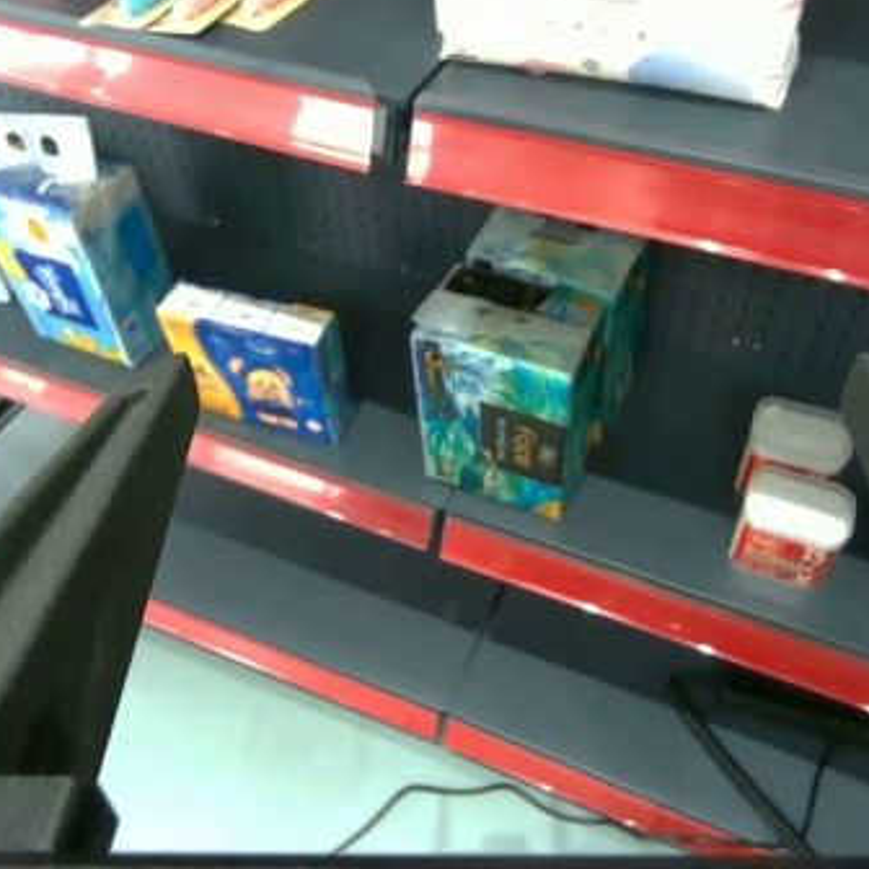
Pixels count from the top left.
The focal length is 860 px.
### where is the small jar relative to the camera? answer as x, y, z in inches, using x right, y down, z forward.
(10.0, 3.4, 25.9)

